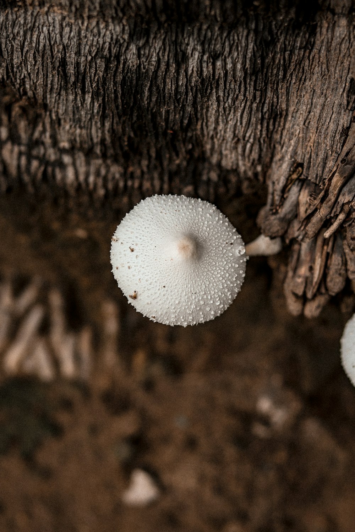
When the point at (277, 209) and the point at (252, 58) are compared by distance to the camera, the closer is the point at (252, 58).
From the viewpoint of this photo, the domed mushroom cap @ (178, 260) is 0.21 m away.
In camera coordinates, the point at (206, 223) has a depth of 0.21 m.
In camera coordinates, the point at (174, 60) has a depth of 0.22 m.
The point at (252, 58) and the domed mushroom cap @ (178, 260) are 0.08 m apart.
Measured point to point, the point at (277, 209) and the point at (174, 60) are 0.07 m apart.
